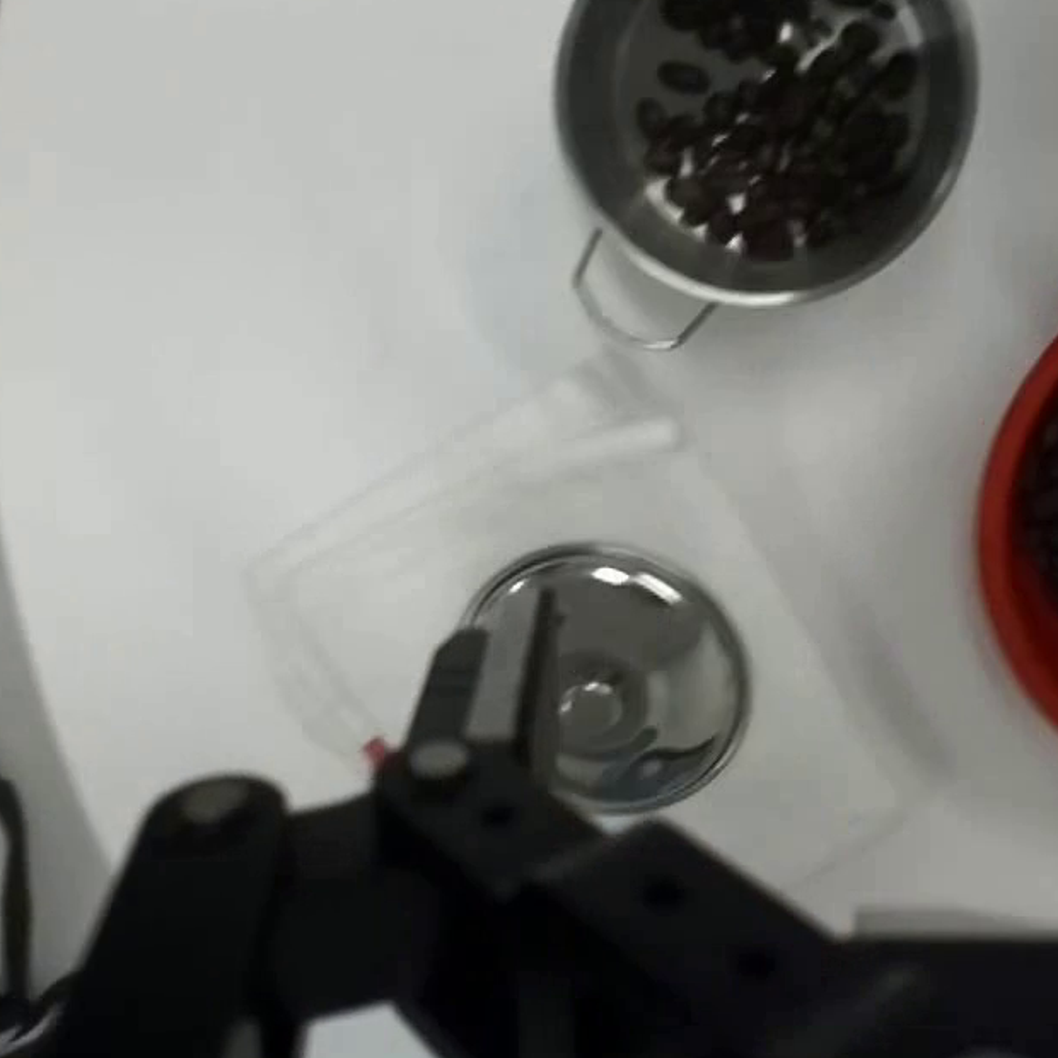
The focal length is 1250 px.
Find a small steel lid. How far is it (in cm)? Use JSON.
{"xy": [652, 661], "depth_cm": 38.1}
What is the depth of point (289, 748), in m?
0.43
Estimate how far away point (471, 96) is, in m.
0.36
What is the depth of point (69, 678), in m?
0.43
